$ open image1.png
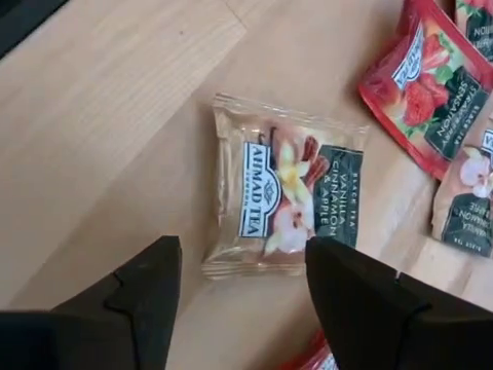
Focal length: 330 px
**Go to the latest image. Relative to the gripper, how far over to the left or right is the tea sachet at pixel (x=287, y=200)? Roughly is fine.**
20 mm right.

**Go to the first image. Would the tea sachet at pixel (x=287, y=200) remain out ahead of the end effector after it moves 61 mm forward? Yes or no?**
No.

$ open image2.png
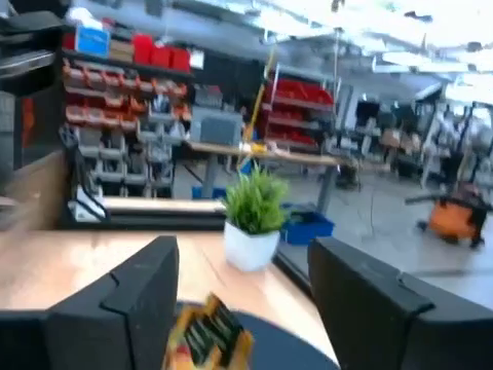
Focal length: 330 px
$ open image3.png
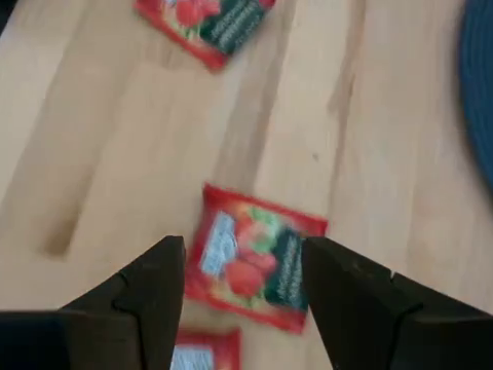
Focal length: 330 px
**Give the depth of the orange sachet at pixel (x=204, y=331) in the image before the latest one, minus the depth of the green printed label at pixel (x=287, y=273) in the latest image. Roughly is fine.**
97 mm.

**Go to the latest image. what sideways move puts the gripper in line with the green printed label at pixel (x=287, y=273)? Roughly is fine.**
31 mm right.

